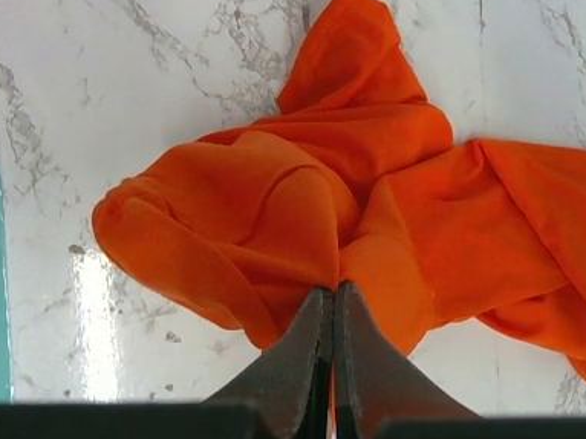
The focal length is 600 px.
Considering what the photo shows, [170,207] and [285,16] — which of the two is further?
[285,16]

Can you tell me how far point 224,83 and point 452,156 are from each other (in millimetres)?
164

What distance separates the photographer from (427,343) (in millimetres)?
437

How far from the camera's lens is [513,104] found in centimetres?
44.9

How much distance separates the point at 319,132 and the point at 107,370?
20.9 centimetres

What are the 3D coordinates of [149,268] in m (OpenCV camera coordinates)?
(-0.048, 0.017, 0.208)

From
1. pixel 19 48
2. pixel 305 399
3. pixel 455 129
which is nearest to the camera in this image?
pixel 305 399

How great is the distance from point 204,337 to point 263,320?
243 mm

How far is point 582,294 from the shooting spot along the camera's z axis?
16.27 inches

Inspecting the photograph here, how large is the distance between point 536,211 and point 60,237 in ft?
1.058

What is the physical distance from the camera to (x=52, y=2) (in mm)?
398

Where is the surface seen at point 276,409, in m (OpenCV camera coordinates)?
(-0.002, 0.024, 0.075)

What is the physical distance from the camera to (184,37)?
411mm

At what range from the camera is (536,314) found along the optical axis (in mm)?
415

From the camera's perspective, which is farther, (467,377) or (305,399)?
(467,377)

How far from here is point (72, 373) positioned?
0.400 meters

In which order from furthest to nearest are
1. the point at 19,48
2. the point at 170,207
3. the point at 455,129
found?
1. the point at 455,129
2. the point at 19,48
3. the point at 170,207

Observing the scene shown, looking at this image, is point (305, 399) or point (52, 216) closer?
point (305, 399)

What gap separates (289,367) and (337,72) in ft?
1.063

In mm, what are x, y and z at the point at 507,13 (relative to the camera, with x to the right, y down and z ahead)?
(164, -159, 448)

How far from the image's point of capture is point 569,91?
456 mm

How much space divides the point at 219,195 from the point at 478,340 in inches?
11.56

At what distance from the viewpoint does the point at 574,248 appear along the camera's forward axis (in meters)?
0.413
